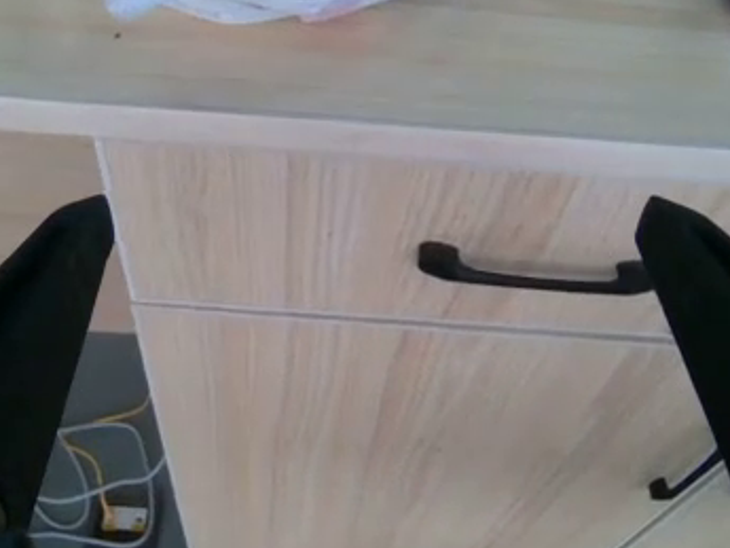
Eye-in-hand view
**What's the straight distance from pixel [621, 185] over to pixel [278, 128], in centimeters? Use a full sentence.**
The estimated distance from pixel [278, 128] to pixel [621, 185] is 15.4 centimeters.

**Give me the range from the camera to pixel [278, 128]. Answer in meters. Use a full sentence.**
In camera coordinates, pixel [278, 128] has a depth of 0.287 meters.

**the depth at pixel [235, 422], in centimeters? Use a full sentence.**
Pixel [235, 422] is at a depth of 50.3 centimeters.

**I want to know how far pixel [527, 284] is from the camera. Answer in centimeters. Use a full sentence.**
The camera is separated from pixel [527, 284] by 35.4 centimeters.

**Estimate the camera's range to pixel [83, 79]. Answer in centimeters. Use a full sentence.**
Relative to the camera, pixel [83, 79] sits at a depth of 28.9 centimeters.

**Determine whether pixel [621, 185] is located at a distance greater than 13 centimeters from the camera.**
yes

